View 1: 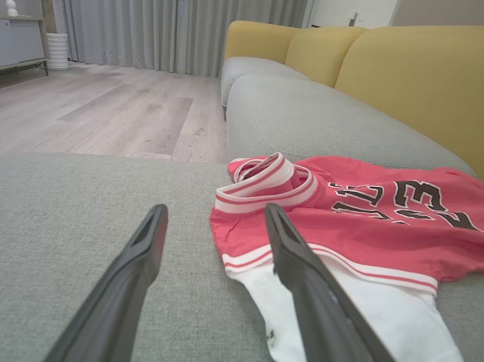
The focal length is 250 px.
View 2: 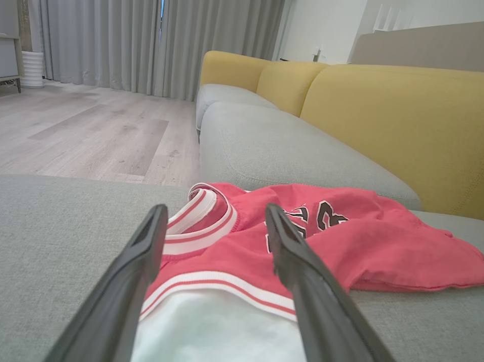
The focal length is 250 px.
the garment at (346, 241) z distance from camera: 0.25 metres
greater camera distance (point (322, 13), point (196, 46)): point (196, 46)
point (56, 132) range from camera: 1.44 metres
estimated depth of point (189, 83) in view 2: 3.36 metres
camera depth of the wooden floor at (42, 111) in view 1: 1.41 metres
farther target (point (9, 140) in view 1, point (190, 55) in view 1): point (190, 55) in view 1
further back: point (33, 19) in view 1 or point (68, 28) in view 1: point (68, 28) in view 1
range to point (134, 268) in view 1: 0.07 metres
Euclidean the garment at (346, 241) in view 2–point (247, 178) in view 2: 0.35 metres
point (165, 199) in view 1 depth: 0.25 metres
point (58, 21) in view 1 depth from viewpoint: 2.73 metres
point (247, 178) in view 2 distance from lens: 0.58 metres
